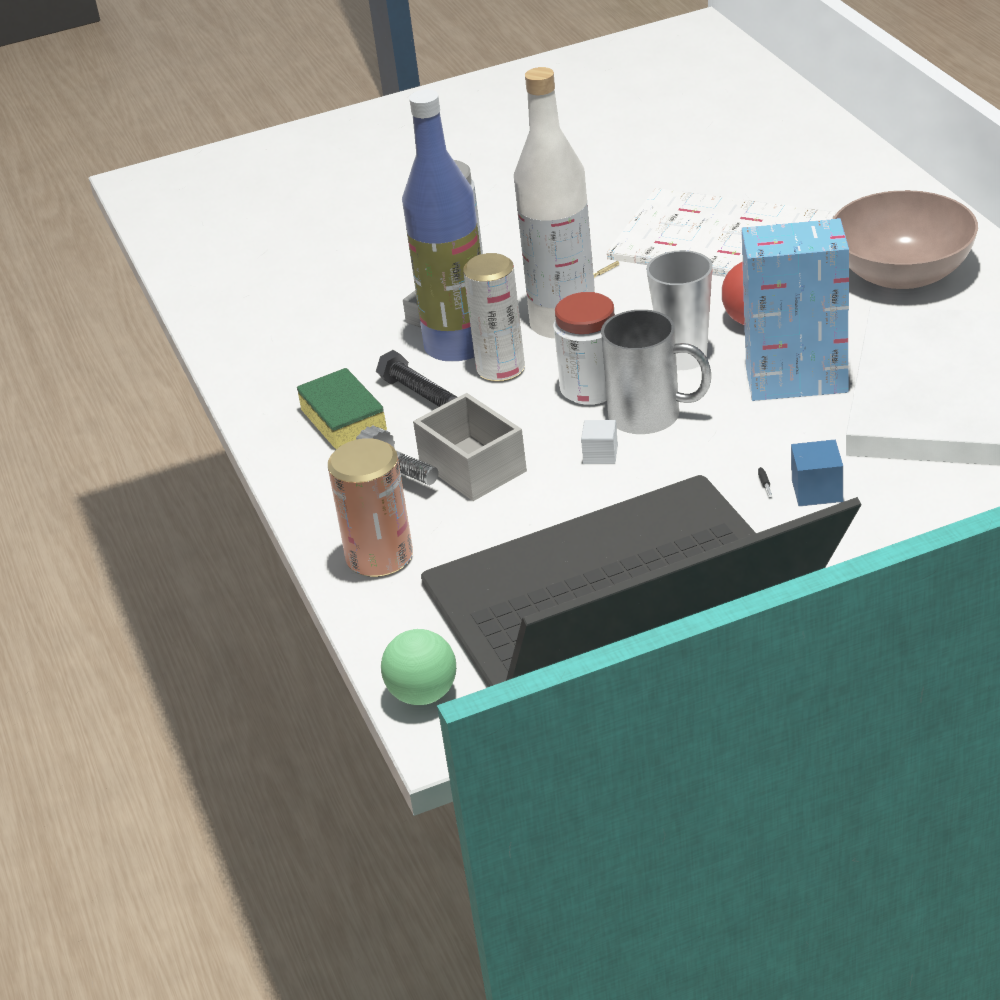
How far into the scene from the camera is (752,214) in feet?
7.68

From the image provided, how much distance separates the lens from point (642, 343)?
205.2cm

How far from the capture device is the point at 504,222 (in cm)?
240.7

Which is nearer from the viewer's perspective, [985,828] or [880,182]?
[985,828]

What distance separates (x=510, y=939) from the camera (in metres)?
1.50

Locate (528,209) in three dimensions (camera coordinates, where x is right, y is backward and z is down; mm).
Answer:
(30, -2102, -308)

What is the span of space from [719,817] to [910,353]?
2.348 ft

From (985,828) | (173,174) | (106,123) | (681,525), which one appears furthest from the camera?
(106,123)

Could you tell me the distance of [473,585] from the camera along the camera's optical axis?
185.5 centimetres

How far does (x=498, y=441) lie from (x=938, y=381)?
0.45 meters

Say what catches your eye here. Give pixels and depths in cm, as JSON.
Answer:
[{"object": "laptop", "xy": [612, 555], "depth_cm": 186.8}, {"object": "bottle", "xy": [439, 235], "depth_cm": 208.0}]

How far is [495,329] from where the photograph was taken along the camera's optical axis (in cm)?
209.2

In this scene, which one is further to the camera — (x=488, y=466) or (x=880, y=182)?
(x=880, y=182)

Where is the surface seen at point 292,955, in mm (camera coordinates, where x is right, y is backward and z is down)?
(-254, -2427, 558)

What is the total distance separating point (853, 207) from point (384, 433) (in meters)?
0.63

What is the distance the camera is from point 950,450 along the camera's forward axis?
6.356ft

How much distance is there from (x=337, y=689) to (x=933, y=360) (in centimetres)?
109.5

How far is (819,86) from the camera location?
102.13 inches
